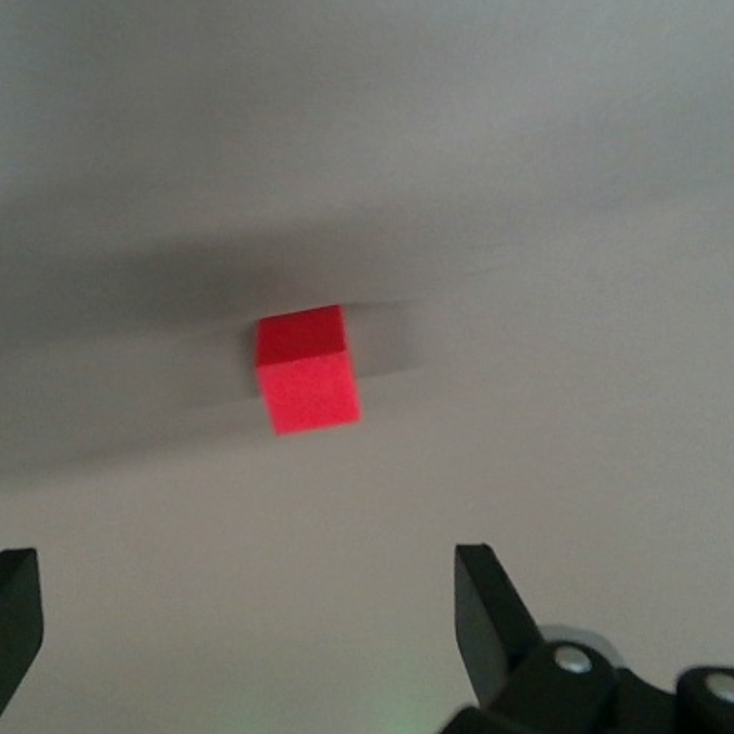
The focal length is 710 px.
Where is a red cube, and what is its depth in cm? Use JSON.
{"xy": [304, 369], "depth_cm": 26.6}
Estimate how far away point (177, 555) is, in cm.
36.7
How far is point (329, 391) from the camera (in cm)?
27.0
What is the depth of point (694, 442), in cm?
32.9
